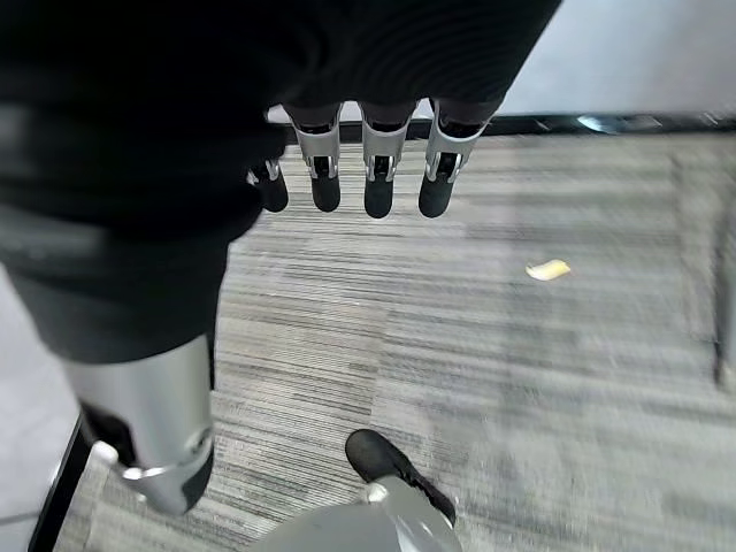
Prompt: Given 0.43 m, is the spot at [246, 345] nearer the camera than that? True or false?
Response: False

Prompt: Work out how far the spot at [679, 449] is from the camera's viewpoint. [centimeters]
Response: I'd estimate 49.6 cm.

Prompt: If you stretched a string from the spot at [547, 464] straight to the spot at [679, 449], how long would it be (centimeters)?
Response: That's roughly 17.0 cm.

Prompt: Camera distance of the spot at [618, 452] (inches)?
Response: The camera is 20.2 in from the spot at [618, 452].

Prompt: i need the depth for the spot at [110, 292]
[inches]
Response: Looks like 2.5 in.

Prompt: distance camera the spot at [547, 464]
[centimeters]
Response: Roughly 53.2 cm.

